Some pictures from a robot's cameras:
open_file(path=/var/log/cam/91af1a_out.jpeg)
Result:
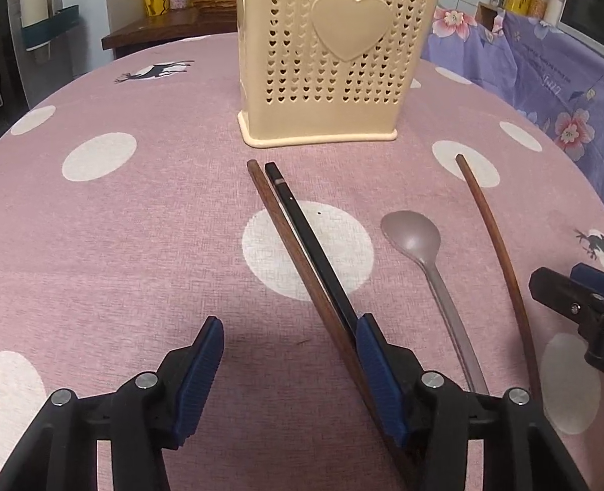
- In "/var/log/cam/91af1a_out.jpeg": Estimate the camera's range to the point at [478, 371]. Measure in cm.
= 12
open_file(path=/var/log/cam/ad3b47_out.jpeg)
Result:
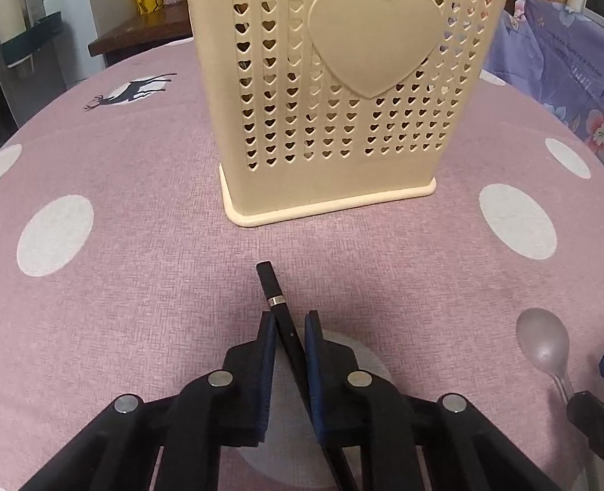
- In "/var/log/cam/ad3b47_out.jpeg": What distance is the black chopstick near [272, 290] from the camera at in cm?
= 14
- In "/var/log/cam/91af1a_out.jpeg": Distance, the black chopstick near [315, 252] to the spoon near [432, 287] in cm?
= 7
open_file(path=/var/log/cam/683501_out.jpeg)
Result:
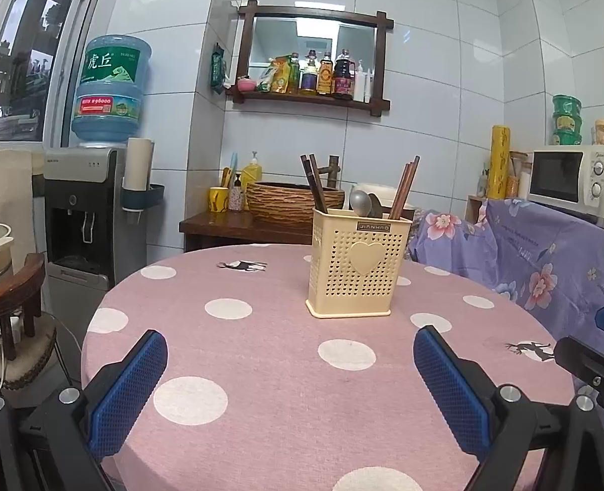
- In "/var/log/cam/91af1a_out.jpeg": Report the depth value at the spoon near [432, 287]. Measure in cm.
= 15
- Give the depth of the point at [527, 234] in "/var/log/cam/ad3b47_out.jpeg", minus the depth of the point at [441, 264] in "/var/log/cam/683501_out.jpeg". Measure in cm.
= -80
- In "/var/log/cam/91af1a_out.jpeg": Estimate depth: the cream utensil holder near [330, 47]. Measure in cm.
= 17
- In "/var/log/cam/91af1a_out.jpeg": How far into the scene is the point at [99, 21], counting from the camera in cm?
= 55
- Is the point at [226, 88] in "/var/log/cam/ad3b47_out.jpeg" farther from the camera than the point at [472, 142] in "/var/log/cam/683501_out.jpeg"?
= No
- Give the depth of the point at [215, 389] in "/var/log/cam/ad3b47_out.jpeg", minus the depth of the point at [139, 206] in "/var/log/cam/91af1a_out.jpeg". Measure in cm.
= -10
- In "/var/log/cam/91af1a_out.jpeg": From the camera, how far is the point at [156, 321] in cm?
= 13
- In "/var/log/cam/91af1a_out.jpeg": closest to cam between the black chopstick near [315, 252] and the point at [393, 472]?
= point at [393, 472]
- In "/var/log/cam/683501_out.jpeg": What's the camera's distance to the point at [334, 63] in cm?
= 124
